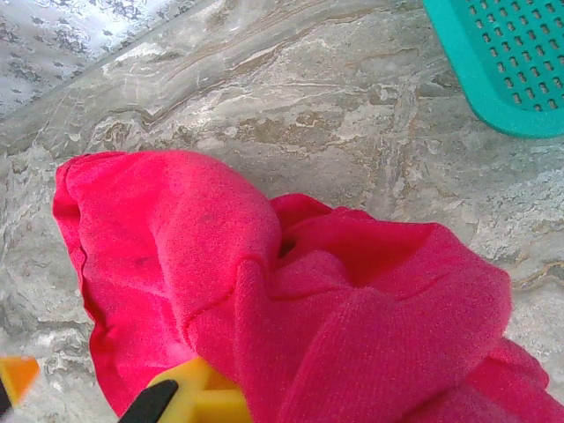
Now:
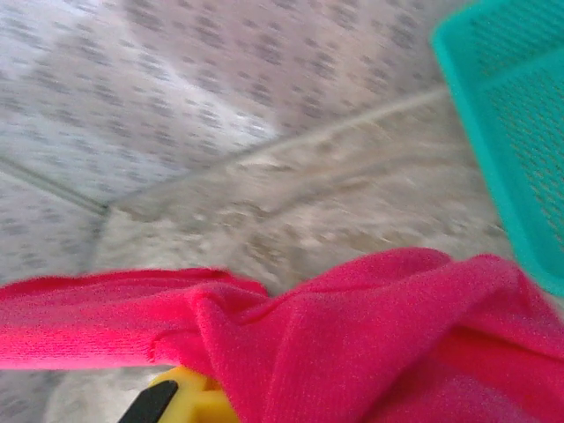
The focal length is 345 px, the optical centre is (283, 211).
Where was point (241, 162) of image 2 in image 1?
[118, 58]
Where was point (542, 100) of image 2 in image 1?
out of view
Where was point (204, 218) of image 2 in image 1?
[79, 138]
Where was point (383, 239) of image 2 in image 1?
[297, 123]
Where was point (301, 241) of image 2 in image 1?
[198, 144]
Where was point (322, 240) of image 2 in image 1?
[224, 138]
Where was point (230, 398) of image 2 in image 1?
on the gripper
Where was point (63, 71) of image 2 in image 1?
out of view
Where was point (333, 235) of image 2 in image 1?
[236, 130]
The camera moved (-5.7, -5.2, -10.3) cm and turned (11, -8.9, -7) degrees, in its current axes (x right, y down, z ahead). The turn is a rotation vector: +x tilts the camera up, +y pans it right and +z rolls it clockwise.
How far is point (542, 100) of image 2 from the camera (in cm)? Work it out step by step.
In image 1: out of view, so can't triangulate
Depth ≈ 41.6 cm
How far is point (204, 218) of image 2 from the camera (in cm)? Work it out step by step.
In image 1: (79, 138)
Lens distortion: small
Without the rotation = (79, 138) rotated by (-11, 8.9, 7) degrees = (155, 189)
Parallax in x = 155 - 204 = -49 px
Pixels from centre = 155 - 283 = -128 px
Depth = (focal length * move right - pixels from centre * move ahead) / parallax = (345 * (-5.7) - (-128) * (-10.3)) / (-49) = (-1966.5 - 1318.4) / (-49) = -3284.9 / (-49) = 67.0 cm
